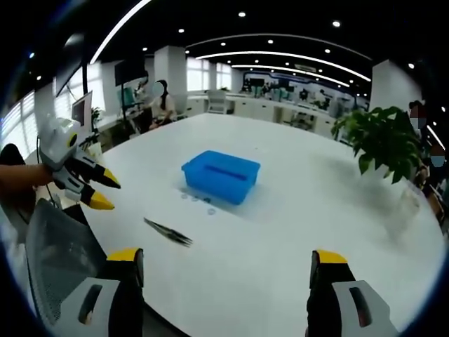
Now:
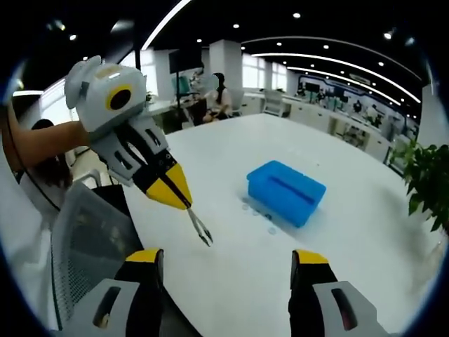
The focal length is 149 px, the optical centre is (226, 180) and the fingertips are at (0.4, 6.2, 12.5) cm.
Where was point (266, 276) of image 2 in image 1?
[211, 252]
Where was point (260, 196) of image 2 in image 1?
[197, 184]
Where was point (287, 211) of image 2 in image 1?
[224, 192]
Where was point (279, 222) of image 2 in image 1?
[218, 203]
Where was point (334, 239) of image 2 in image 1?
[279, 209]
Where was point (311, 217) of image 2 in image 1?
[249, 193]
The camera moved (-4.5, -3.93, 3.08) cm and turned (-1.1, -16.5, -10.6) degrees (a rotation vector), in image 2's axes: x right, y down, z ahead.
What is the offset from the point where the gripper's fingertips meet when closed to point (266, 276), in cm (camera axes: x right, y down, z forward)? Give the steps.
In image 1: (211, 252)
Lens distortion: too large to triangulate
Depth by eye: about 20.1 cm
Right of the camera: about 6.7 cm
Down from the camera: about 15.6 cm
From the fingertips = (right, down, depth) - fingertips = (6.7, 15.6, 20.1) - (0.4, 6.2, 12.5) = (6.3, 9.4, 7.6) cm
Would closing now pinch that exact spot? no
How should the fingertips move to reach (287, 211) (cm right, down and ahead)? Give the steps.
In image 1: (224, 192)
Lens distortion: too large to triangulate
Depth by eye: about 28.2 cm
Right of the camera: about 12.7 cm
Down from the camera: about 6.3 cm
From the fingertips = (right, down, depth) - fingertips = (12.7, 6.3, 28.2) - (0.4, 6.2, 12.5) = (12.3, 0.1, 15.7) cm
Would closing now pinch that exact spot? no
